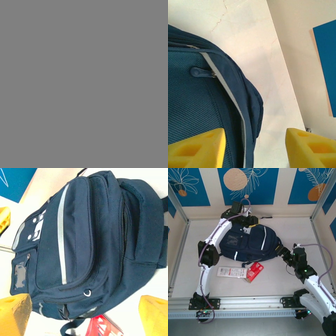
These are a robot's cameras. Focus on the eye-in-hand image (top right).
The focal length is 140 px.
How far back from the lens is the point at 283,45, in centimetres? -> 63.7 cm from the camera.
How far back from the lens is the bag seen at 179,105, in centimetres? -> 18.1 cm from the camera.
How far back from the lens is the point at 179,134, in centimetres? -> 17.4 cm from the camera.
How far back from the lens is the point at 306,57, in centimetres? -> 60.3 cm from the camera.
How far back from the lens is the point at 333,63, in centimetres? -> 55.3 cm from the camera.
How far back from the lens is the point at 188,14, in centimetres? -> 29.5 cm from the camera.
